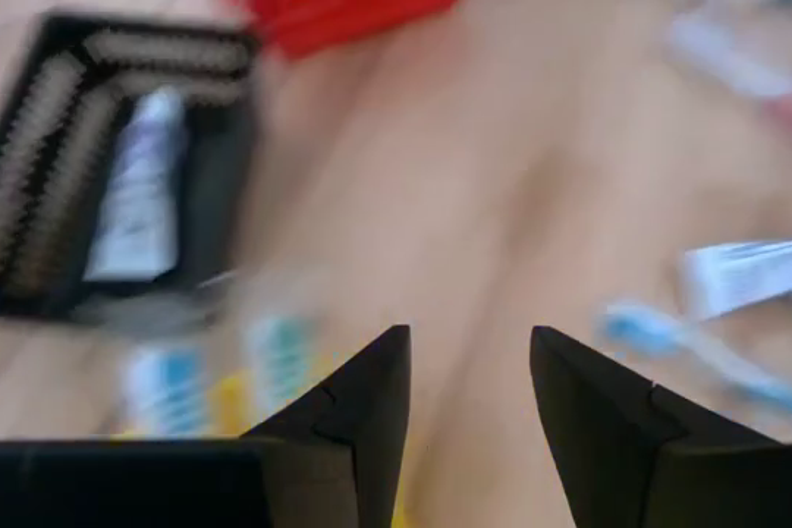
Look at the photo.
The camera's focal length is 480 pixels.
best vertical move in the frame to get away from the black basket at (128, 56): down
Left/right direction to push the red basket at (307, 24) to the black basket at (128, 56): left.
